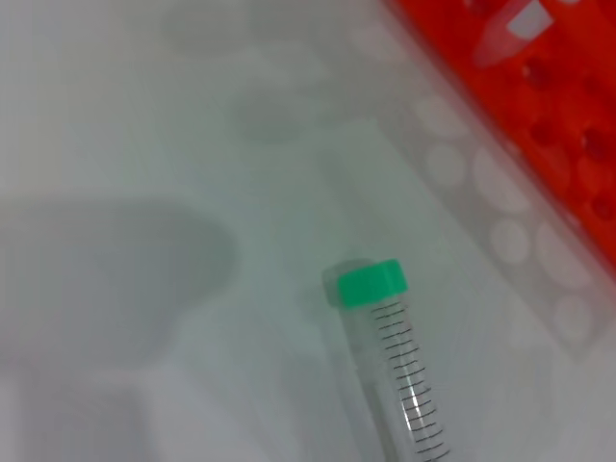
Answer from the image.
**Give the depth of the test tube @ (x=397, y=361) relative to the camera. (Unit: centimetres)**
18.4 cm

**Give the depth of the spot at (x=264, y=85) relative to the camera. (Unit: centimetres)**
19.2 cm

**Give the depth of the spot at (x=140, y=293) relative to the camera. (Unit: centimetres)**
16.4 cm

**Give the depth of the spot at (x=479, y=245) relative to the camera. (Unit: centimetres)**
20.4 cm

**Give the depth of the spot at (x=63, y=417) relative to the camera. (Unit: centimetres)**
15.1 cm

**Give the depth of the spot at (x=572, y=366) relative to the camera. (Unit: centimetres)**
20.5 cm

